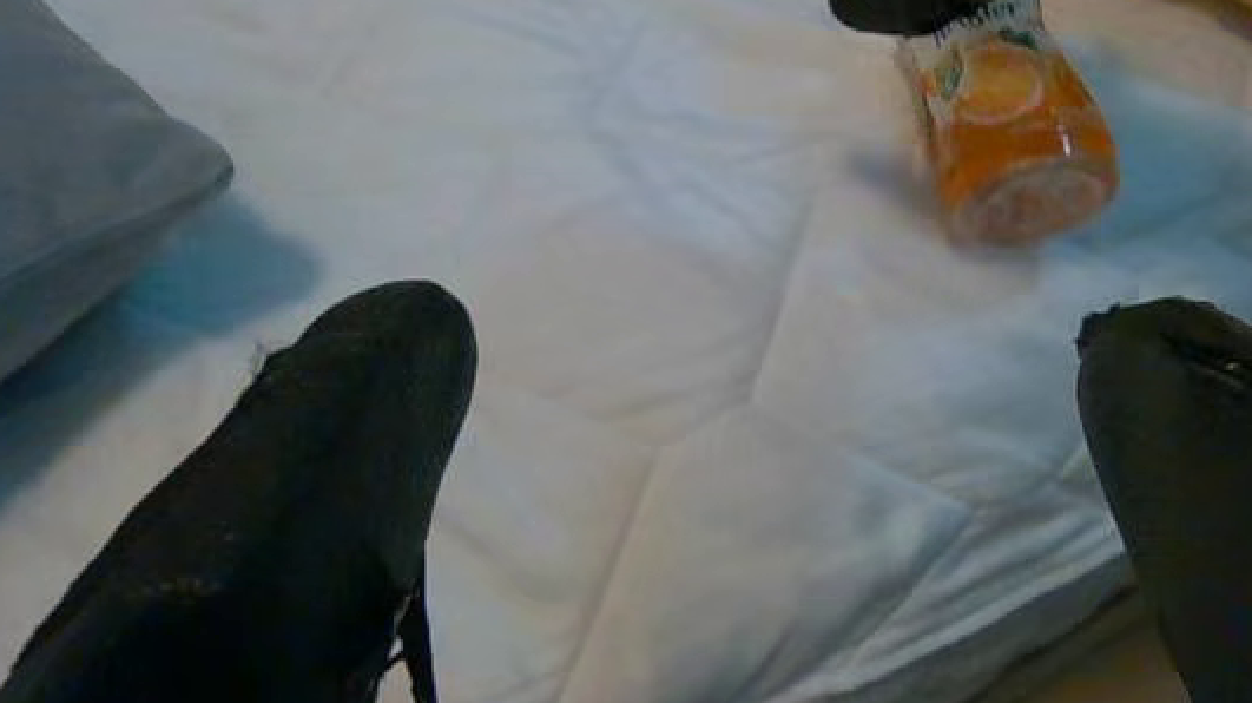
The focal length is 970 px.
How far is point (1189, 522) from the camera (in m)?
0.078
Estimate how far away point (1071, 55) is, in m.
0.368
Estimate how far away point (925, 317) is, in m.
0.319
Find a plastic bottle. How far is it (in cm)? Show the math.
Pixel: (1019, 138)
Edges: (930, 161), (1087, 90)
Apparent span = √((1087 - 930)² + (161 - 90)²) = 172 px
Physical span ≈ 5.2 cm
Depth = focal length × physical span / apparent span = 970 × 5.2 / 172 = 29.3 cm
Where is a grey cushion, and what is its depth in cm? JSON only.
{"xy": [64, 175], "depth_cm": 26.0}
